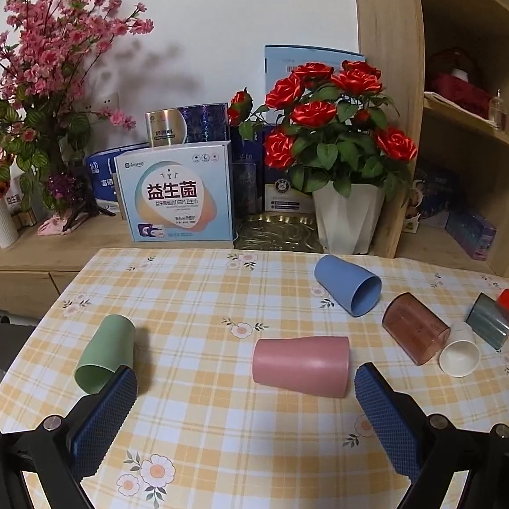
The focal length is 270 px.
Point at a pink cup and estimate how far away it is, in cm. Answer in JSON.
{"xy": [310, 365], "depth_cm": 26.8}
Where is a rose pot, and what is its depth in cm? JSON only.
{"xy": [347, 223], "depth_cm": 50.9}
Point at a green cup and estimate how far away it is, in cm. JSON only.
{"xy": [111, 348], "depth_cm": 28.6}
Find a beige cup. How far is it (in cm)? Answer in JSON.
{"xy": [459, 358], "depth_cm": 28.9}
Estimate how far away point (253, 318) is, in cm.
40.7
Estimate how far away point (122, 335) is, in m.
0.318
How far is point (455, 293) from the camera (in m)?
0.436
